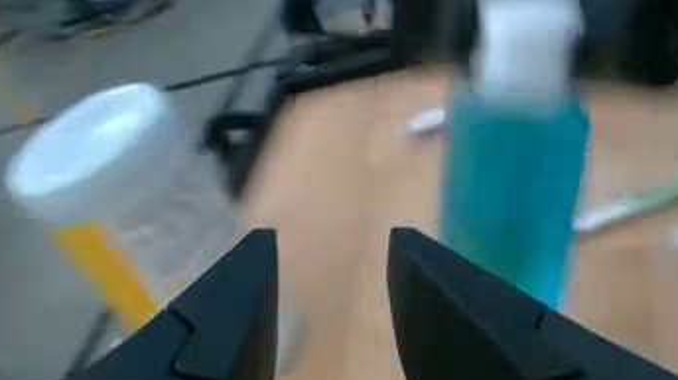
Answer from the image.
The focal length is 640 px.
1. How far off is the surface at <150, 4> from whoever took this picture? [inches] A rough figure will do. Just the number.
174
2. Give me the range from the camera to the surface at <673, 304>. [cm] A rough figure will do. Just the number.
39
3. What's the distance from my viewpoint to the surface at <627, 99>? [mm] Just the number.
534
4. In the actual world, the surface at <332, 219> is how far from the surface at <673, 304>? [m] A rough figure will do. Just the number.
0.26
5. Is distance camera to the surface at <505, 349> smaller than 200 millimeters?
yes
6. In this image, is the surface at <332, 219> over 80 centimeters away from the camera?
no
